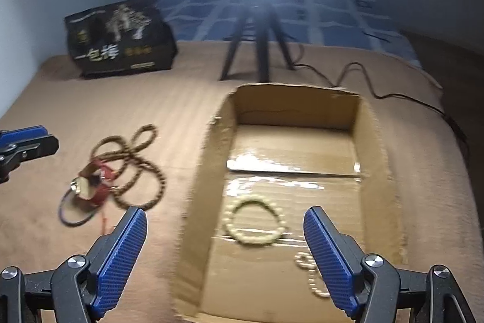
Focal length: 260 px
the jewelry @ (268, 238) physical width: 6.3cm
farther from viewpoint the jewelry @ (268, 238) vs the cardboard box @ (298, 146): the cardboard box
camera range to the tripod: 30.3cm
